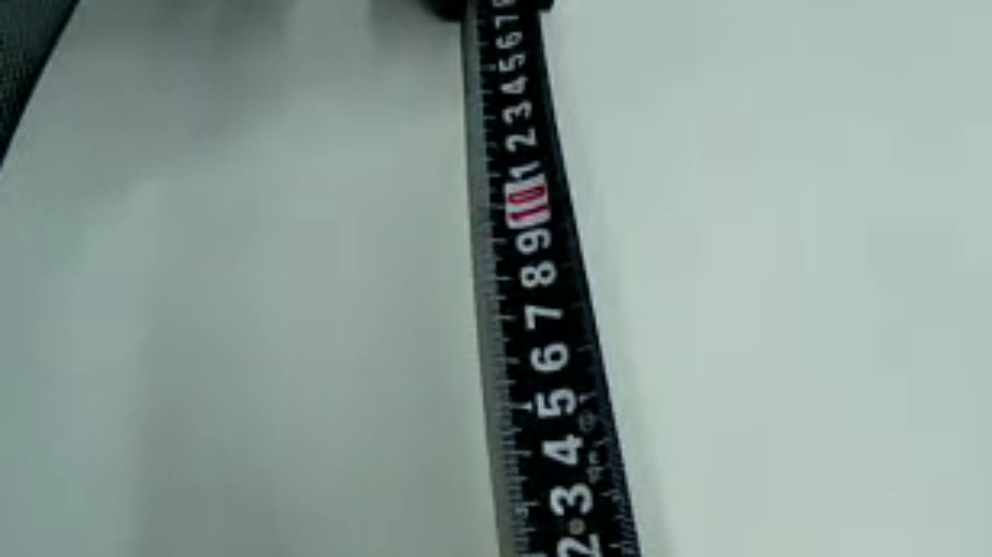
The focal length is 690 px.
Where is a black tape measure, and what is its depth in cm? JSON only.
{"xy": [571, 542], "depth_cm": 11.8}
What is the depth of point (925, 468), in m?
0.135
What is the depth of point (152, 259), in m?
0.168
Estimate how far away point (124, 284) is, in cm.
16.4
